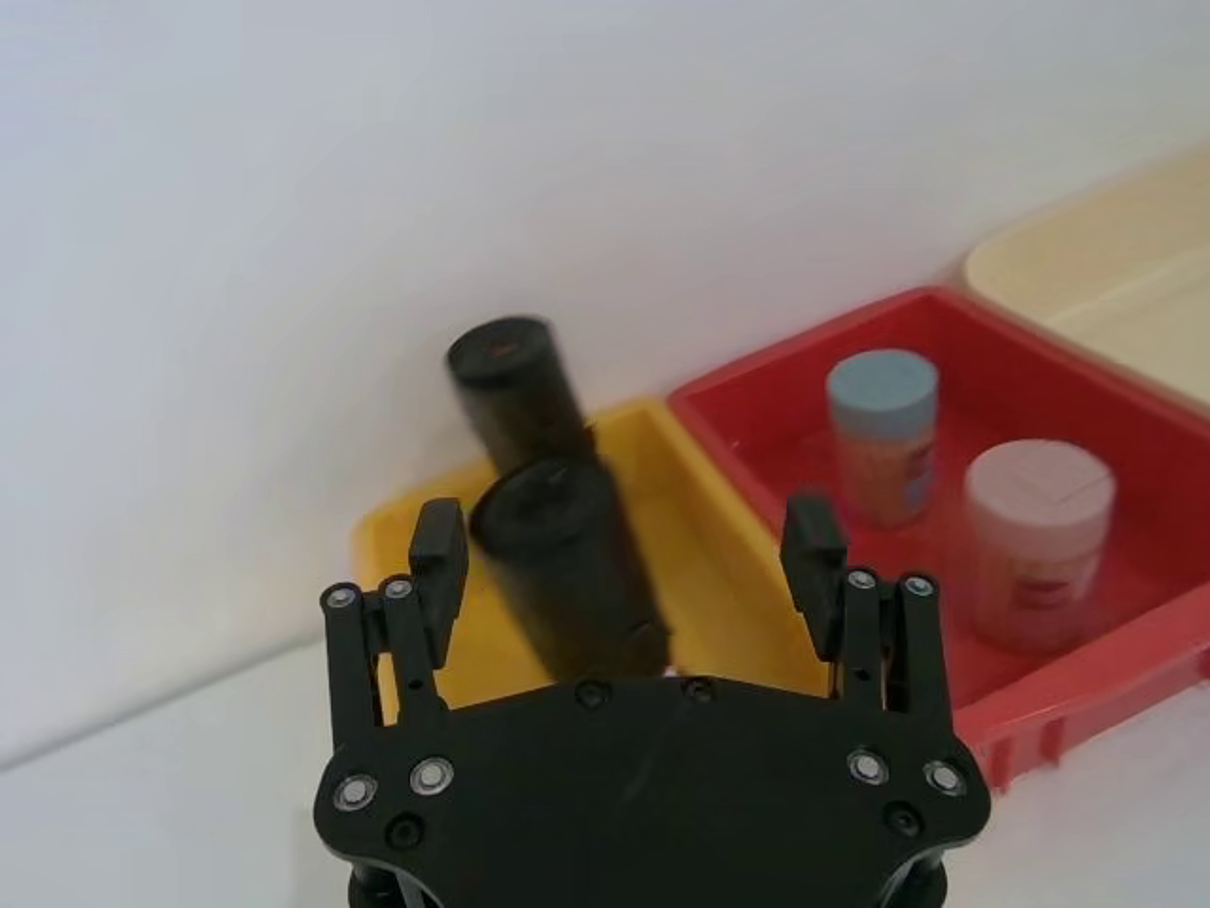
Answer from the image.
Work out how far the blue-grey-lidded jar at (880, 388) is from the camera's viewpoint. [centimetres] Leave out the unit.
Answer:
36.7
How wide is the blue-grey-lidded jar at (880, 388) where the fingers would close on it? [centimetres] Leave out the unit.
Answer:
4.6
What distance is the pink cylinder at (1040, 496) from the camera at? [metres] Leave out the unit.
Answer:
0.287
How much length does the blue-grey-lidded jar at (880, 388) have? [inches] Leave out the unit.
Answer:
3.7
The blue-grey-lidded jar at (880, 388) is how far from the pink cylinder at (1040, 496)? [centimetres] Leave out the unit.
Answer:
9.9
